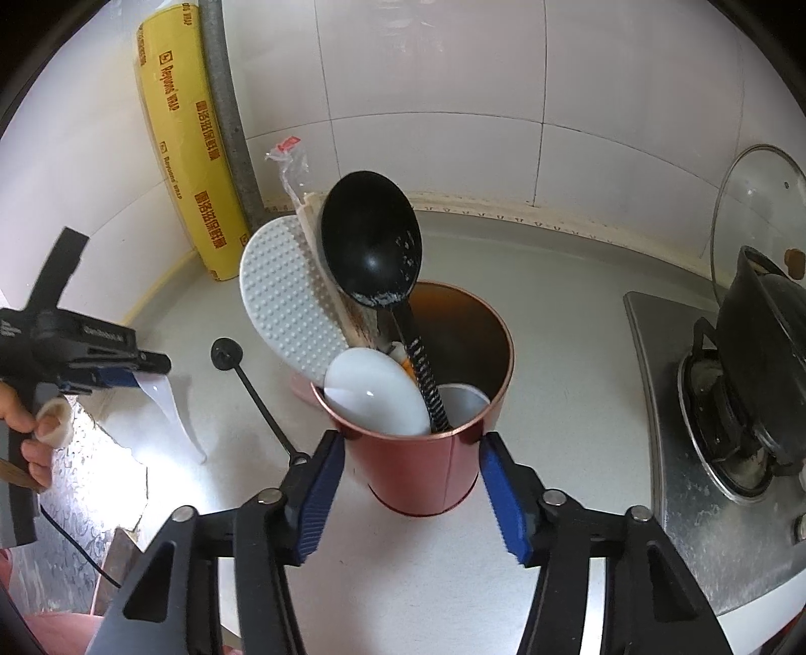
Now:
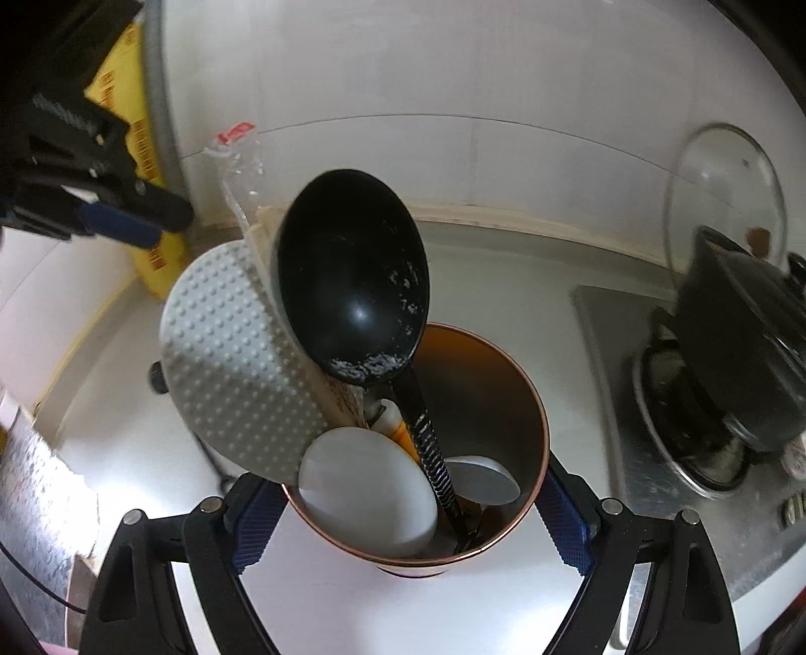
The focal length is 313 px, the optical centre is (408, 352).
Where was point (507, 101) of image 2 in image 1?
[570, 108]
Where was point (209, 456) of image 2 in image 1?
[279, 433]
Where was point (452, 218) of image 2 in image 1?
[514, 217]
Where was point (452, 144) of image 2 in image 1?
[517, 146]
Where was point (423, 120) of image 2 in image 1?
[490, 121]
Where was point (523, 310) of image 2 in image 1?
[582, 311]
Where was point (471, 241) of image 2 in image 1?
[533, 241]
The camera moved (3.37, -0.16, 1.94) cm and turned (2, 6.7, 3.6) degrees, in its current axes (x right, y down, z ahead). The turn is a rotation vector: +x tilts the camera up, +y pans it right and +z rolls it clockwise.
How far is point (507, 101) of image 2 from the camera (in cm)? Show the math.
In image 1: (570, 108)
Lens distortion: too large to triangulate
Depth by eye ≈ 29.1 cm
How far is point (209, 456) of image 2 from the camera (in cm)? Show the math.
In image 1: (279, 433)
Lens distortion: too large to triangulate
Depth by eye ≈ 22.0 cm
